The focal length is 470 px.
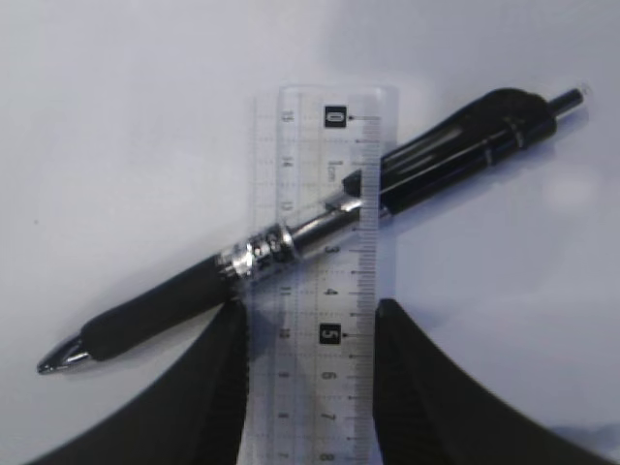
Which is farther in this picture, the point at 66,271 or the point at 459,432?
the point at 66,271

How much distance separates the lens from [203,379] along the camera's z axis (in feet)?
0.27

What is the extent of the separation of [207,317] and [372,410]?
0.05 m

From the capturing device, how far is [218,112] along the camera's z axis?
122 millimetres

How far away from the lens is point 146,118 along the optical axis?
0.12 meters

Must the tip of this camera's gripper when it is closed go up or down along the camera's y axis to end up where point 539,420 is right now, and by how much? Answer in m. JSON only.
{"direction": "down", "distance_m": 0.028}

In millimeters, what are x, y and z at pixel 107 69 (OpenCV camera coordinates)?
(-52, -37, 122)

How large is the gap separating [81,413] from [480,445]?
0.11 m

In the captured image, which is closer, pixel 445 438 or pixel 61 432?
pixel 445 438

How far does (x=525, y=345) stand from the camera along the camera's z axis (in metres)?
0.12

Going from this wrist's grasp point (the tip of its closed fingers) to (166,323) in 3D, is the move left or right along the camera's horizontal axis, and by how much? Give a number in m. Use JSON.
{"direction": "left", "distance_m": 0.034}

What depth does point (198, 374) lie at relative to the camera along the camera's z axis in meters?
0.08

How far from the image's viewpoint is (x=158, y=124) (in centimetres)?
12.3

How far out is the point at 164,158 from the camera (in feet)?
0.40

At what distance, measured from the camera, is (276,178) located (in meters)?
0.12

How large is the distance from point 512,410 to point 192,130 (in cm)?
9.4

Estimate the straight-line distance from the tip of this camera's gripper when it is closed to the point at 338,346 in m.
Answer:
0.01

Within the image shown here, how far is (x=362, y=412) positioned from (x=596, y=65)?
0.337ft

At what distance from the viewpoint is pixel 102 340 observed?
11.7cm

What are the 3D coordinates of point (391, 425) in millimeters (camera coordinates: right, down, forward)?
(16, 42, 94)

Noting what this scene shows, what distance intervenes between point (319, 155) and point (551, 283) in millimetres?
67

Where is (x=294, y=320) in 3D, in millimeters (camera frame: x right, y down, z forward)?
(-4, 27, 118)

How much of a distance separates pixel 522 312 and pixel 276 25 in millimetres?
95

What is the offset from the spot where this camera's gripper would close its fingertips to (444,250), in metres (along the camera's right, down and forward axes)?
(0.035, -0.016, 0.000)
